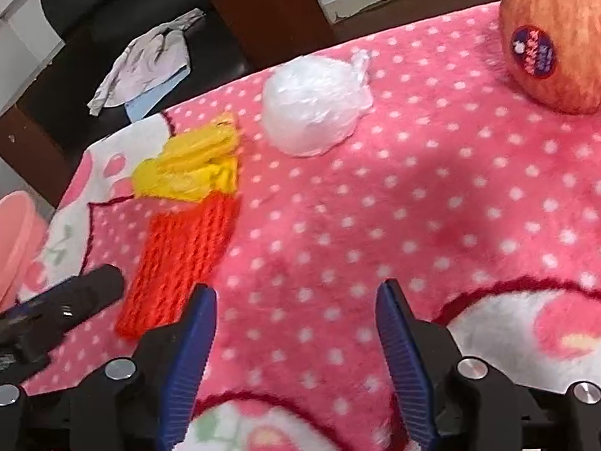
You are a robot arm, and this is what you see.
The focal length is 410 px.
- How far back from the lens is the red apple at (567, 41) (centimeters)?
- 14.6 cm
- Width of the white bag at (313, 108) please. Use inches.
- 2.5 in
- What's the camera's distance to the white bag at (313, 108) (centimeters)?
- 21.8 cm
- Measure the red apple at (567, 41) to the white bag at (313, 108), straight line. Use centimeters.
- 13.6 cm
